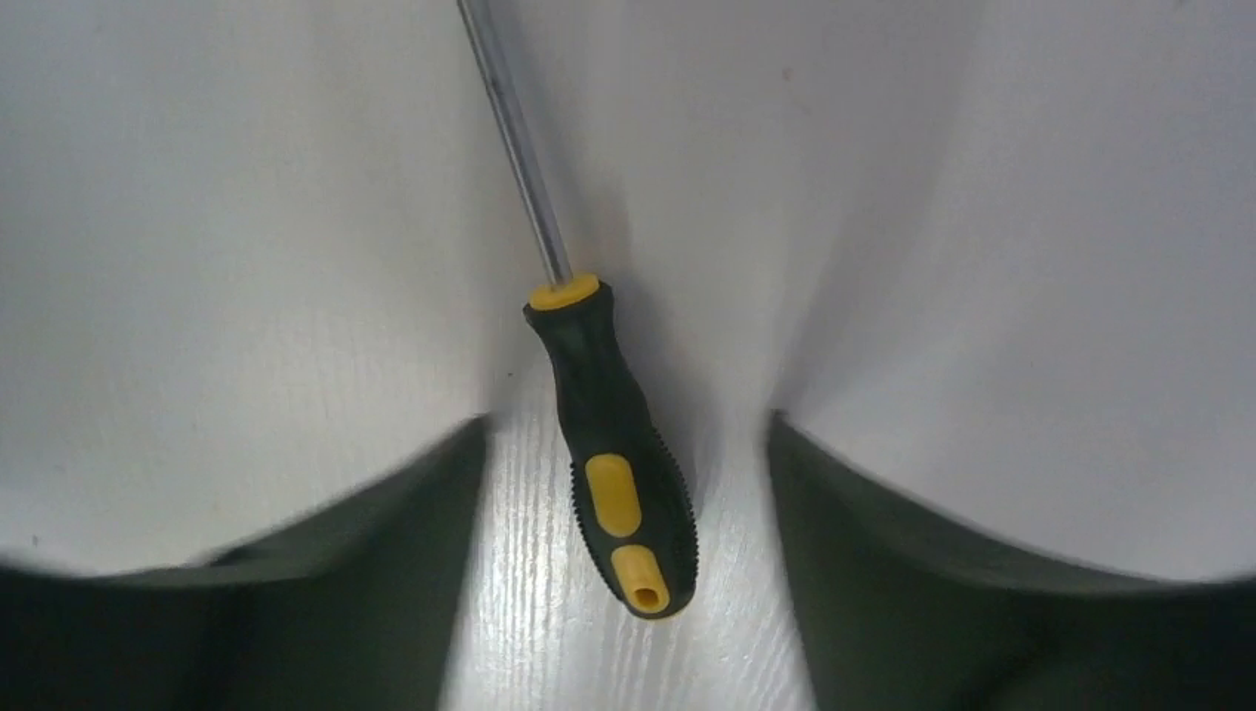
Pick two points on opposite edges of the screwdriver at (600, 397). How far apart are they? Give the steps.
True size ≈ 12.7 cm
Opposite edges: (500, 47), (663, 616)
Size in pixels = √((663 − 500)² + (616 − 47)²) = 592 px
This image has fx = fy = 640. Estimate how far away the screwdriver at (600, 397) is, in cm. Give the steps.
Depth = focal length × true size ÷ size in pixels = 640 × 12.7 ÷ 592 = 13.7 cm
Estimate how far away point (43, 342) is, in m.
0.150
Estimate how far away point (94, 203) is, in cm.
13.1
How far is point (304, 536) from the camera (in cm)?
8.1
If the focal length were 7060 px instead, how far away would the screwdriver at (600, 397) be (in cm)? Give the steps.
Depth = focal length × true size ÷ size in pixels = 7060 × 12.7 ÷ 592 = 151.5 cm
